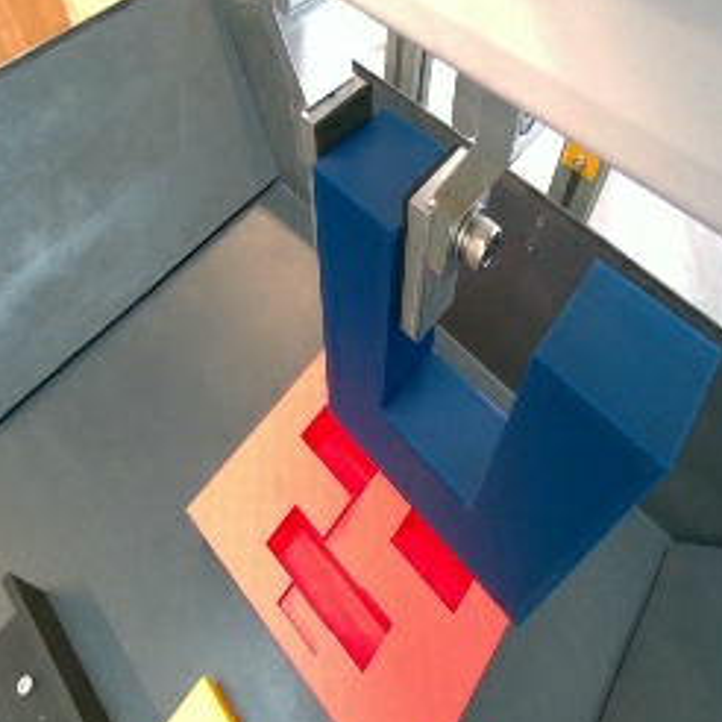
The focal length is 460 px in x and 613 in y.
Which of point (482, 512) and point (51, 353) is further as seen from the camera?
point (51, 353)

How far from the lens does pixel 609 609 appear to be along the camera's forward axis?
39.5cm

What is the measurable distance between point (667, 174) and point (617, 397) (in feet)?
0.15

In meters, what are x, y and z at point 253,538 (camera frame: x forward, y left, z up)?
(0.359, 0.085, -0.105)

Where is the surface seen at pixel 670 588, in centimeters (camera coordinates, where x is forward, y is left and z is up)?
(38.6, -26.2, -14.5)

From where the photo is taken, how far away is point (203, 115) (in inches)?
21.55

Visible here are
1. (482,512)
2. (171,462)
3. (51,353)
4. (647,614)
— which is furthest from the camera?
(51,353)

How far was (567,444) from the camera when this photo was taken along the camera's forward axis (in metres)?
0.11

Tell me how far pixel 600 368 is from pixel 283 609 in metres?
0.30

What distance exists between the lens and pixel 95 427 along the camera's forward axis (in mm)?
454

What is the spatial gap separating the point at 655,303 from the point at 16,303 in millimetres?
543

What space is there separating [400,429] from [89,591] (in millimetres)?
356

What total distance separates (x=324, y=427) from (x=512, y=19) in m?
0.38

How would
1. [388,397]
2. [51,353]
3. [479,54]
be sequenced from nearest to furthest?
[479,54] → [388,397] → [51,353]

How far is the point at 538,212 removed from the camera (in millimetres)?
330

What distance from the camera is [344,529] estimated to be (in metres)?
0.37

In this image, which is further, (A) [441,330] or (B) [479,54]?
(A) [441,330]

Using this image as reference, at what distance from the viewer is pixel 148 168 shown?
0.52m

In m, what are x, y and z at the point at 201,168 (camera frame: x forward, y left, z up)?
(0.548, 0.193, 0.174)

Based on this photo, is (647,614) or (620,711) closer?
(620,711)

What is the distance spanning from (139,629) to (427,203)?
38.8cm

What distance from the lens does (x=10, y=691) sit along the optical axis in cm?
35.2

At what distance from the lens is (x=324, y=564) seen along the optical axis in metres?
0.39
